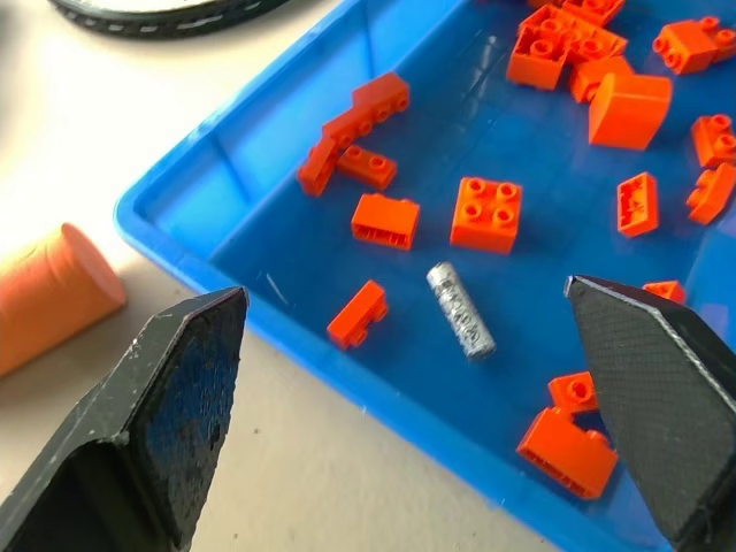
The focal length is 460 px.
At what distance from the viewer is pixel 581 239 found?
0.22 metres

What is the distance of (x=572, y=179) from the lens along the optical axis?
241mm

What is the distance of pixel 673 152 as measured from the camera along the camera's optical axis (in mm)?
243

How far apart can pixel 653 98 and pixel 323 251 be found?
0.597ft

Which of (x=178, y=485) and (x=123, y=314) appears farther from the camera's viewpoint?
(x=123, y=314)

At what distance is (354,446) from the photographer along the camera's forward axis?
19.2cm

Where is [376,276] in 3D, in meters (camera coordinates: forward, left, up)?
(0.222, -0.004, 0.001)

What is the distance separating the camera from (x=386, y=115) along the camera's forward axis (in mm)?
267

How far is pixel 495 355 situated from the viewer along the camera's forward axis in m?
0.20

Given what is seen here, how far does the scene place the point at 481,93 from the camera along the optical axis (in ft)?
0.91

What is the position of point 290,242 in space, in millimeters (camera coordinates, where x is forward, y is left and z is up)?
(235, 40, 18)

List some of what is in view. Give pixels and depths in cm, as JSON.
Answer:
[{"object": "orange plastic toy bricks", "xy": [485, 214], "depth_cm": 21.6}]

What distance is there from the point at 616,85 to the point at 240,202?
202 millimetres

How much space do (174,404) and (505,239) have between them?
0.18m

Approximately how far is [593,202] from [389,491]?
173 mm

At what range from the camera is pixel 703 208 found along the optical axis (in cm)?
21.6

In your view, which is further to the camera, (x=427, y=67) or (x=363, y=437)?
(x=427, y=67)
